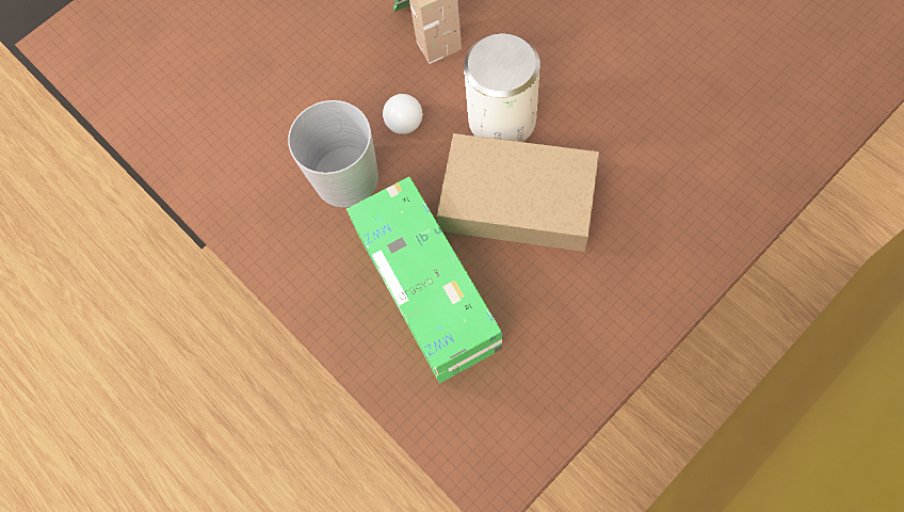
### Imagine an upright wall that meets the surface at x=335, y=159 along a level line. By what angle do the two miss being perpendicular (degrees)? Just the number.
0

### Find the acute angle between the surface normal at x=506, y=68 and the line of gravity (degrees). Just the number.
0

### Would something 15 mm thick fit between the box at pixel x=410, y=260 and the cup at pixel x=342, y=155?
Yes.

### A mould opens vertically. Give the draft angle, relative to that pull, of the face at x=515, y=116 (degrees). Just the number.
0

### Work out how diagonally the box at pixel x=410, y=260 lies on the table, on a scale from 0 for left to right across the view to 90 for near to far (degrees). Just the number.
61

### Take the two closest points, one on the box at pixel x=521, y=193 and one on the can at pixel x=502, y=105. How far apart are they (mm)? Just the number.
9

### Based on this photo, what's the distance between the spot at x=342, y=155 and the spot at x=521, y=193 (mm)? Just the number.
206

